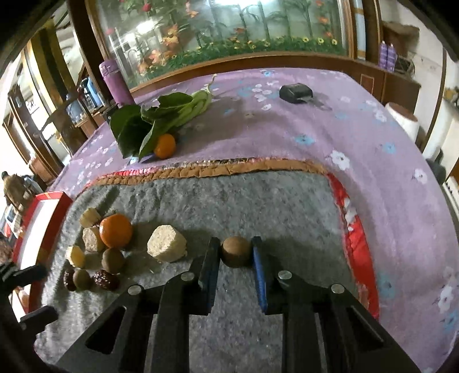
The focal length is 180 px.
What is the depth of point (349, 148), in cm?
17.1
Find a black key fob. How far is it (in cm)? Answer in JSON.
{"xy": [295, 92], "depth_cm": 24.7}
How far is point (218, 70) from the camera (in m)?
0.96
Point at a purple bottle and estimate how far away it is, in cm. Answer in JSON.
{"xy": [113, 82], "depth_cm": 38.5}
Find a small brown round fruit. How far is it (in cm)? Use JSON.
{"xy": [236, 255], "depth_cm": 10.5}
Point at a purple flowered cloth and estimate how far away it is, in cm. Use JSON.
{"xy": [359, 138], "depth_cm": 17.8}
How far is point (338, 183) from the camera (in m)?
0.13
